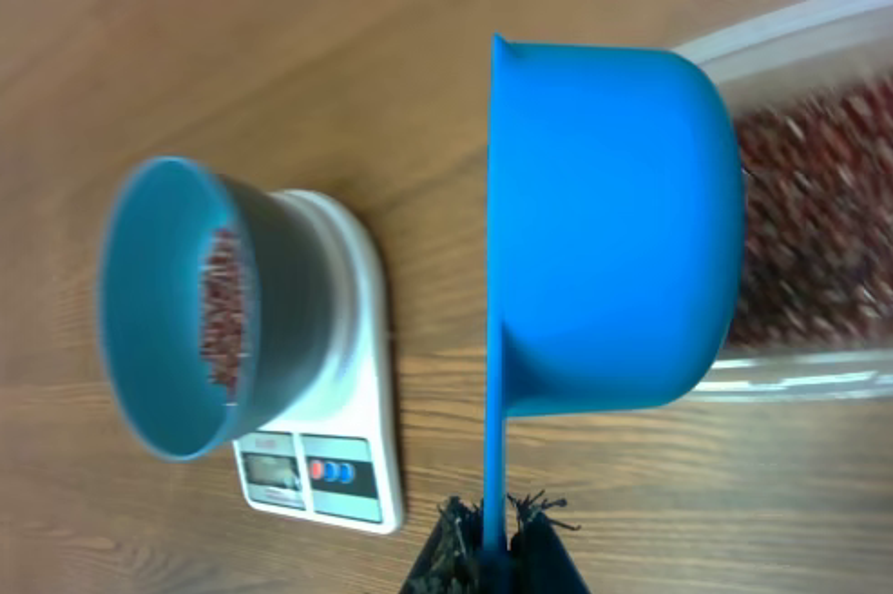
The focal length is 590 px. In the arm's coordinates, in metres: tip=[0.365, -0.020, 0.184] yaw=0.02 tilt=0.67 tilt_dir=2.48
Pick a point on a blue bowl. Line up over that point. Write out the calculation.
Blue bowl: at (180, 201)
Where the gripper would land: (740, 394)
Error right in the image ≈ -0.314 m
Error up in the image ≈ 0.102 m
Image right, in the arm's axes = (cos(yaw), sin(yaw)) = (cos(0.02), sin(0.02)) = (1.000, 0.020)
Image up, in the arm's axes = (-sin(yaw), cos(yaw)) = (-0.020, 1.000)
Move = error right * image right + error up * image up = -0.314 * (1.000, 0.020) + 0.102 * (-0.020, 1.000) = (-0.316, 0.096) m
Target = tip + move = (0.365, -0.020) + (-0.316, 0.096) = (0.049, 0.076) m
Length of the move = sqrt((-0.316)^2 + 0.096^2) = 0.330 m
Lined up before the move (within 0.02 m)? 0.330 >= 0.02, so no
